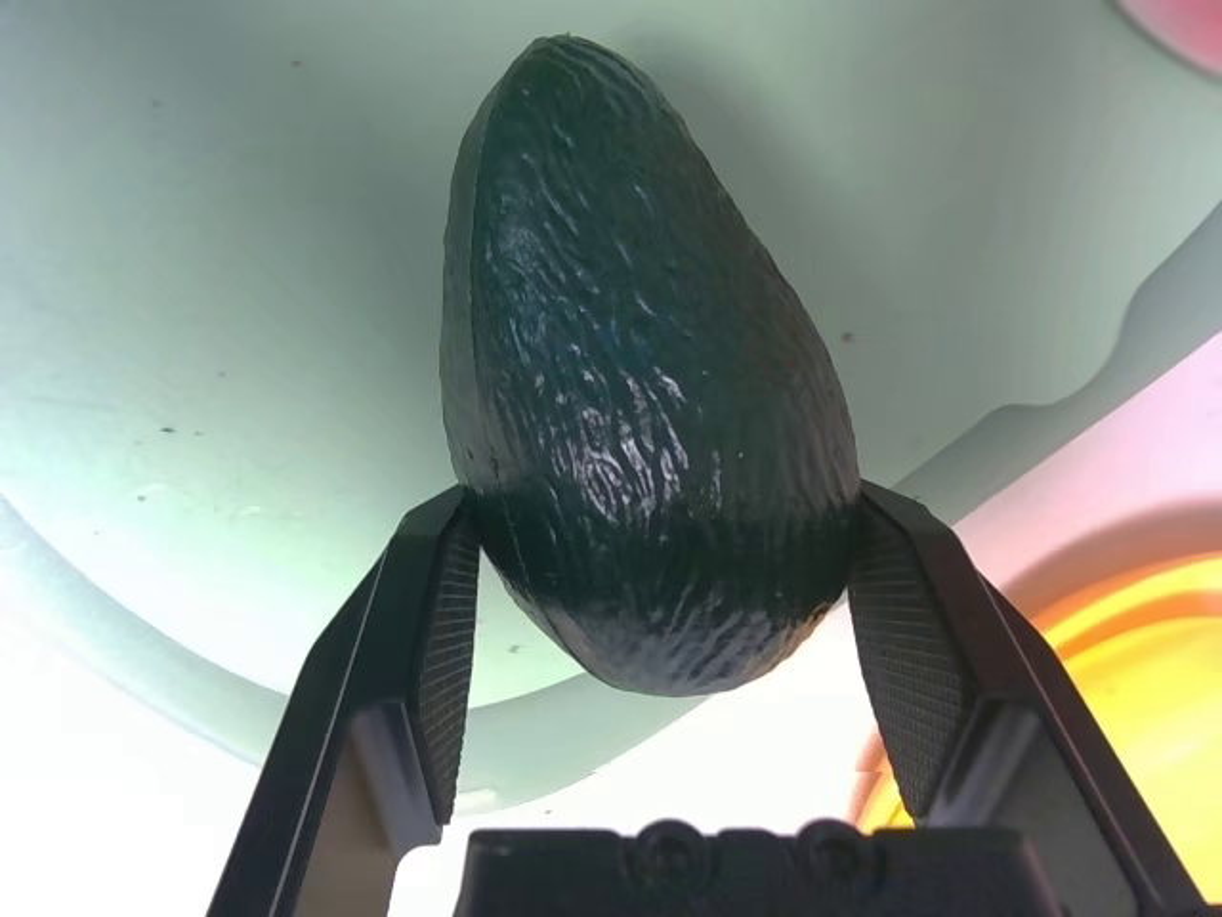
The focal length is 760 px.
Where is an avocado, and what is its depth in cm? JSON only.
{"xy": [652, 430], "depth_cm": 9.4}
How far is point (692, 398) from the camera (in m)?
0.09
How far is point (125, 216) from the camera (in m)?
0.12
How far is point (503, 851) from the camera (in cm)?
6.2
